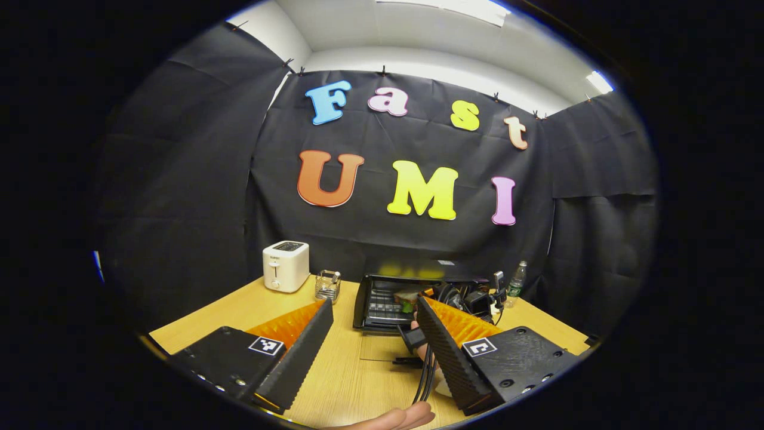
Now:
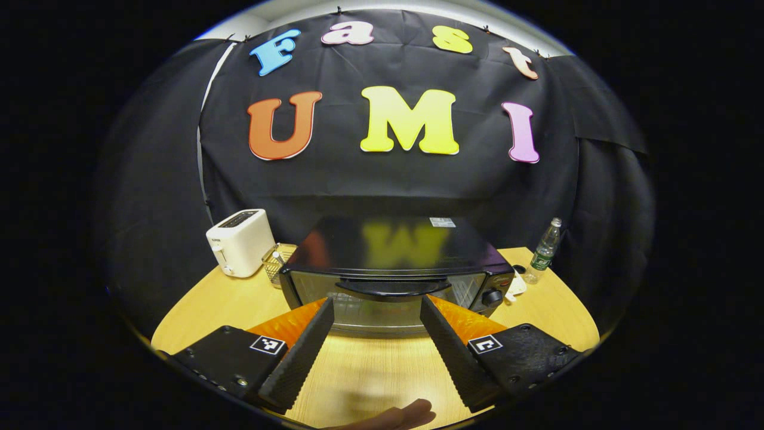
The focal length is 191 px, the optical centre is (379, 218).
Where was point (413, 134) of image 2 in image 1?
[425, 203]
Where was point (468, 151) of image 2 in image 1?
[462, 218]
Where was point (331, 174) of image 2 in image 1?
[362, 226]
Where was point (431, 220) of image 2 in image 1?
[438, 261]
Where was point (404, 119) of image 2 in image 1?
[420, 191]
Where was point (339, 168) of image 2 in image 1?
[369, 222]
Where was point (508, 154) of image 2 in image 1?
[491, 219]
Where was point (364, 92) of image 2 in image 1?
[395, 164]
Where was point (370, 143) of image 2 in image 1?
[394, 206]
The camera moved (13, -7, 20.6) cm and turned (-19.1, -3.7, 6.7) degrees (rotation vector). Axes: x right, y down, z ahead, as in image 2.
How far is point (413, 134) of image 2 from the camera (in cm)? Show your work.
Match in image 1: (425, 203)
Lens distortion: too large to triangulate
Estimated depth ~ 58.7 cm
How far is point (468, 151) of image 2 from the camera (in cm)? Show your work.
Match in image 1: (462, 218)
Lens distortion: too large to triangulate
Estimated depth ~ 57.7 cm
